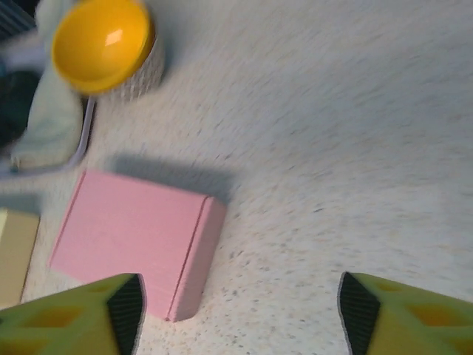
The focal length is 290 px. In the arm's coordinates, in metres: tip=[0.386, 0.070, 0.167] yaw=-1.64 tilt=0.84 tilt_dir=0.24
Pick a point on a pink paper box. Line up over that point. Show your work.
Pink paper box: at (127, 225)
Going straight down, the gripper lands at: (304, 282)
Error right in the image ~ -0.146 m
Error up in the image ~ 0.049 m
Image right, in the arm's axes = (cos(yaw), sin(yaw)) = (cos(-1.64), sin(-1.64)) = (-0.069, -0.998)
Image up, in the arm's axes = (-sin(yaw), cos(yaw)) = (0.998, -0.069)
Move = error right * image right + error up * image up = -0.146 * (-0.069, -0.998) + 0.049 * (0.998, -0.069) = (0.059, 0.142) m
Goal = tip + move = (0.386, 0.070) + (0.059, 0.142) = (0.445, 0.212) m
Distance to move = sqrt(0.059**2 + 0.142**2) = 0.154 m
Lined up before the move (within 0.02 m)? 0.154 >= 0.02, so no
